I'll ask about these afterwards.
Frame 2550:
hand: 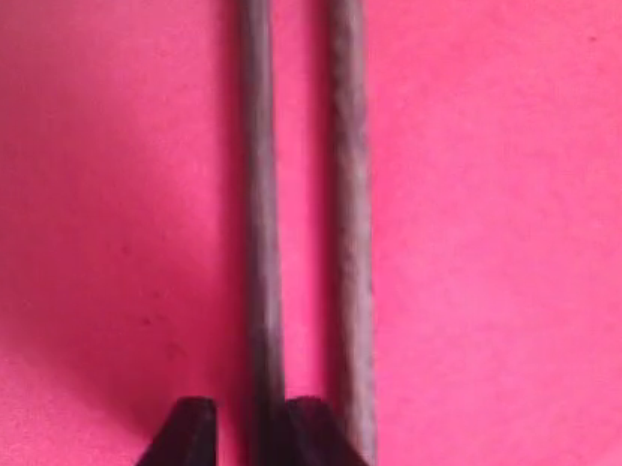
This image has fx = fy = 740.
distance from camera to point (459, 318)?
About 14.1 centimetres.
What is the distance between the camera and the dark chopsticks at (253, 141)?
Looks like 13.1 centimetres.
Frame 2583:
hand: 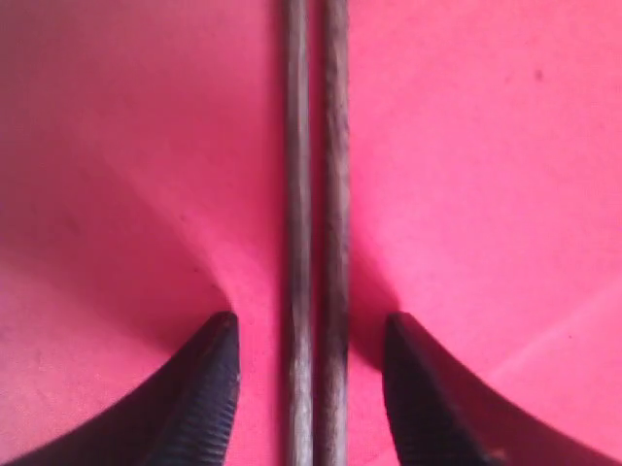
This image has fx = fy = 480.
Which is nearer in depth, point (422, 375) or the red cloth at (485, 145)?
It's point (422, 375).
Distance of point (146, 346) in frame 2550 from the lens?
13.5 centimetres from the camera.
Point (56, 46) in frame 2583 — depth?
11.3 centimetres.
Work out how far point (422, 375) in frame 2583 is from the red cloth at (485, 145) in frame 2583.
It's about 6.4 centimetres.
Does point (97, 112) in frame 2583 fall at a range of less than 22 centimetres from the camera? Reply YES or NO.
YES
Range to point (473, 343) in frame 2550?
That's 14.2 centimetres.
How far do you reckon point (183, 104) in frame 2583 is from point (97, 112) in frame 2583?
Approximately 2.1 centimetres.
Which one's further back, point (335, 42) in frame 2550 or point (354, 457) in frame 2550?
Farther: point (335, 42) in frame 2550
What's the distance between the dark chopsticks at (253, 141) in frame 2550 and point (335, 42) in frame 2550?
It comes to 2.2 centimetres.
